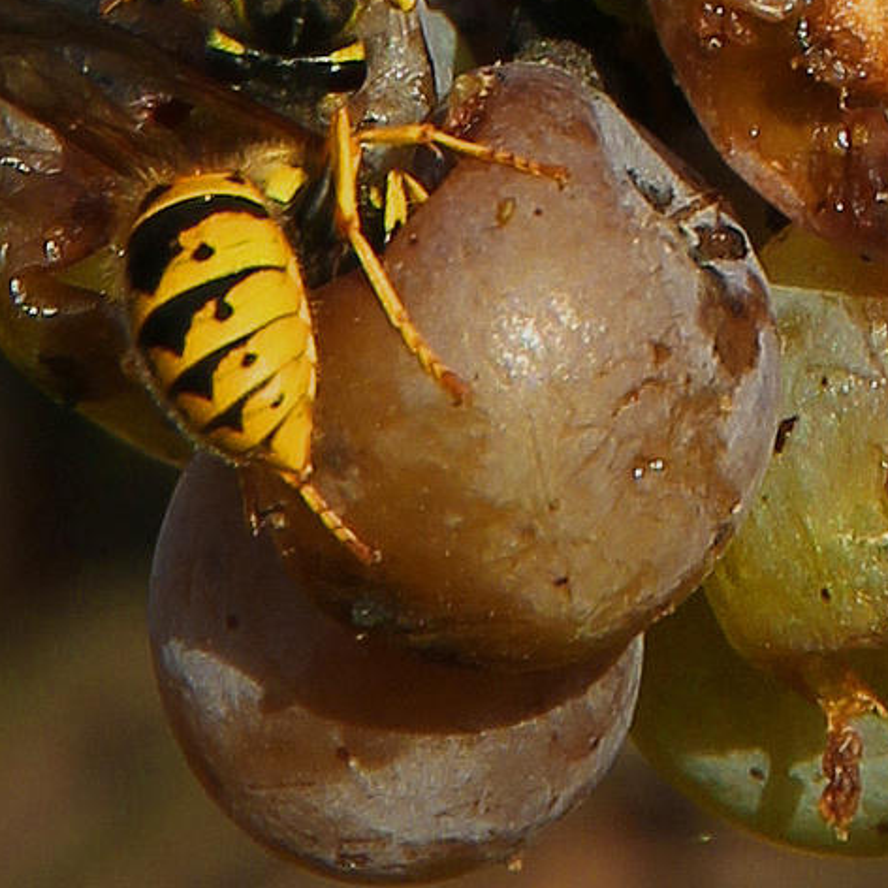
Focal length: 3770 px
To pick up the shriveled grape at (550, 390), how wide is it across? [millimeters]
15 mm
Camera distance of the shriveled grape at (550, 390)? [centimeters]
9.9 cm
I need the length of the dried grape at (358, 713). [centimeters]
1.4 cm
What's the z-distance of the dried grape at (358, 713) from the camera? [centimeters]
11.0 cm
